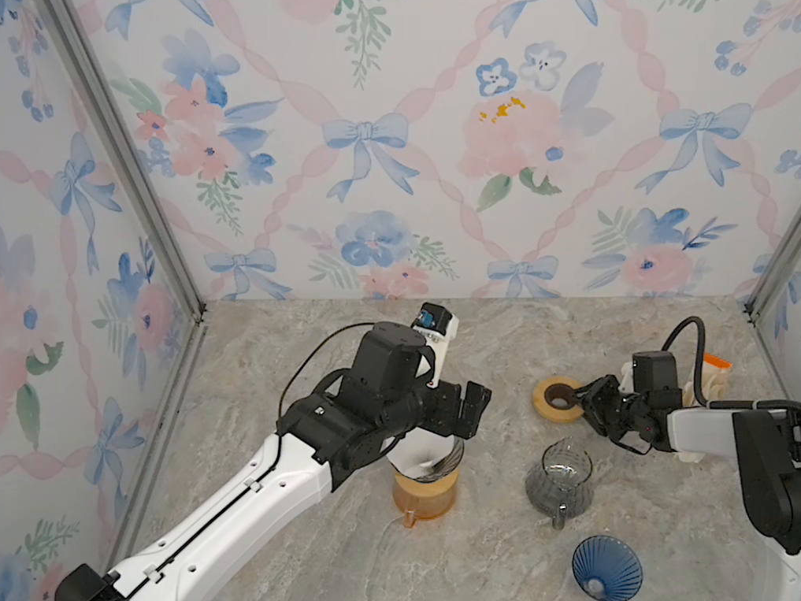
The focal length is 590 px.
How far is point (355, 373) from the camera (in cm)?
57.9
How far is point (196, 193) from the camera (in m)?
1.058
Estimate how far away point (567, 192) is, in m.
1.064
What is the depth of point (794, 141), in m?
0.995
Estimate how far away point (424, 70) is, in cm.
90.9
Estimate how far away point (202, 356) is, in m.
1.163
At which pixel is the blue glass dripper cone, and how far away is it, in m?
(607, 571), 0.847 m
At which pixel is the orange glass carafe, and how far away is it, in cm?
(415, 500), 87.9 cm
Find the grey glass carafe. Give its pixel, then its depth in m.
(561, 487), 0.881 m
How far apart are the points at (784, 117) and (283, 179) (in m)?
0.846
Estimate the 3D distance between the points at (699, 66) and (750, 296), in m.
0.539
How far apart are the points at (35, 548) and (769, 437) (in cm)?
89.9
